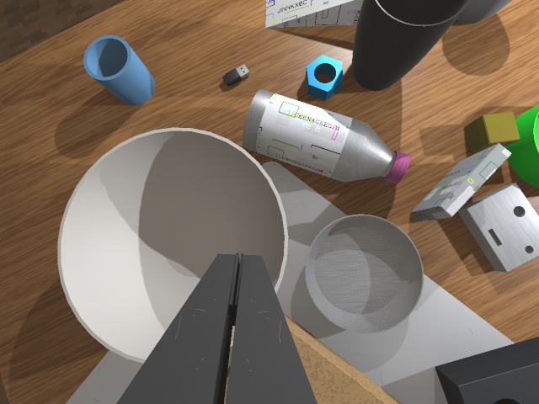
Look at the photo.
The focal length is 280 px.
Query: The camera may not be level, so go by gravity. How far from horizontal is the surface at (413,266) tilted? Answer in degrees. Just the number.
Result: 67
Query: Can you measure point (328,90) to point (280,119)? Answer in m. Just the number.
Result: 0.084
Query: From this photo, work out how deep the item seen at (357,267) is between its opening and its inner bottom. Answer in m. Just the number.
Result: 0.023
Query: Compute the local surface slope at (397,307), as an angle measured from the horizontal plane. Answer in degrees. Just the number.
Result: 61
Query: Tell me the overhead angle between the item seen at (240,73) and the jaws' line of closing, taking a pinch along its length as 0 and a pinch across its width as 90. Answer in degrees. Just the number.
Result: 33
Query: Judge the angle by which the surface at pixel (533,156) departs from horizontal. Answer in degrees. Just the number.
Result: 90
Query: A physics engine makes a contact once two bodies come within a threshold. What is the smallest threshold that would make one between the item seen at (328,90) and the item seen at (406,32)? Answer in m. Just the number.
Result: 0.012
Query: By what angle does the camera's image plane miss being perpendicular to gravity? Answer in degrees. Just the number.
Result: 9
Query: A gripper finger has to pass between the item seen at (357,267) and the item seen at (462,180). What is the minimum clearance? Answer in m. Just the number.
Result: 0.028
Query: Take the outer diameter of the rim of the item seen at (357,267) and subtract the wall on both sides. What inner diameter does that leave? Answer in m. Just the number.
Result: 0.111
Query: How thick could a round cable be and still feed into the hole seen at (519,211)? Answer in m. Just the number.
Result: 0.011
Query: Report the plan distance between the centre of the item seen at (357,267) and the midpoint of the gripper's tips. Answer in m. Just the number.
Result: 0.094
